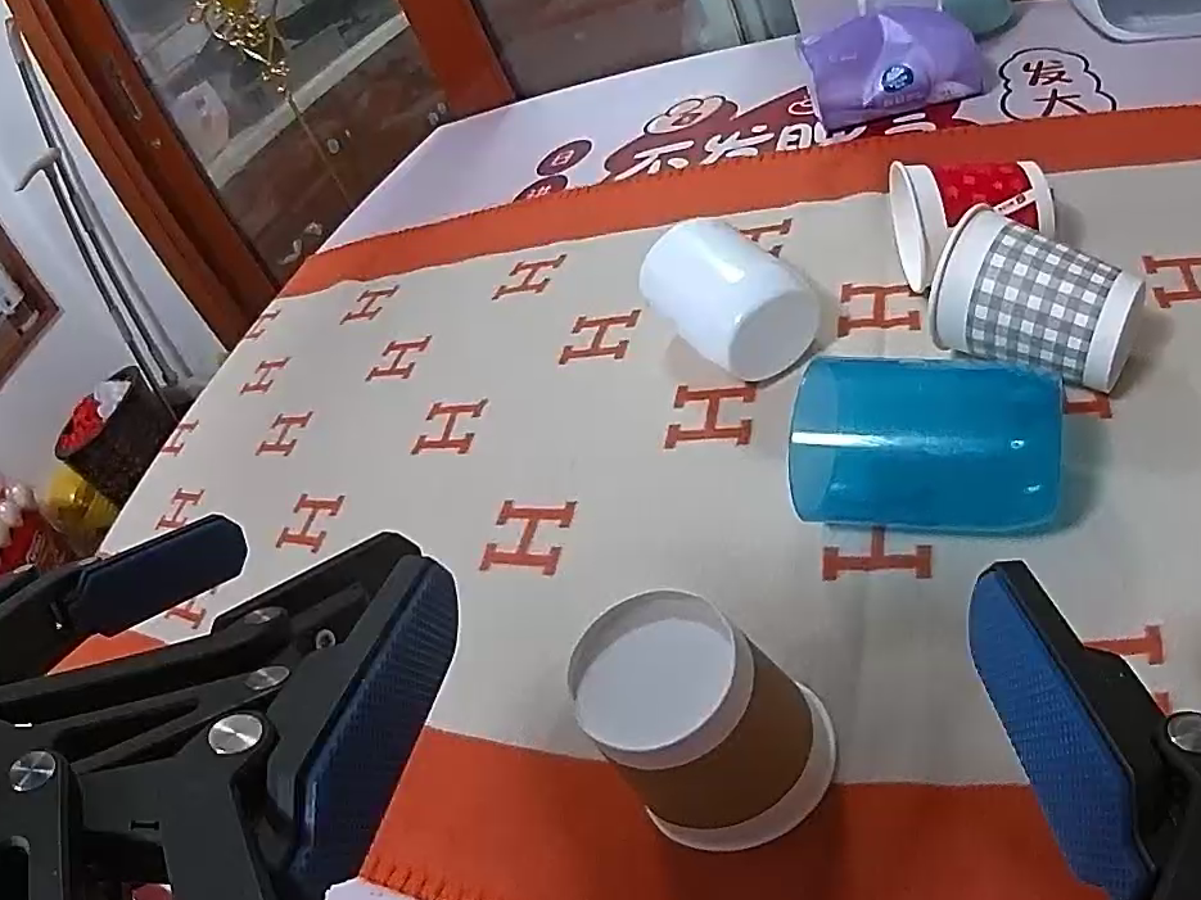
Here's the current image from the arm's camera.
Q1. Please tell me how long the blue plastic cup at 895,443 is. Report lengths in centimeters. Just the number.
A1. 10.4

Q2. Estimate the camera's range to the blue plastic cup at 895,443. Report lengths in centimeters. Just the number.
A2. 29.3

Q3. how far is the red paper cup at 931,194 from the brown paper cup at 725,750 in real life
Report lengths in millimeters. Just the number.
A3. 291

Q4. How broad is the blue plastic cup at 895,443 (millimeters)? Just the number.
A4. 68

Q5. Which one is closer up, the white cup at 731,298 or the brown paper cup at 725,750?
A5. brown paper cup

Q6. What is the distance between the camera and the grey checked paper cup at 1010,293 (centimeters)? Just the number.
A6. 32.7

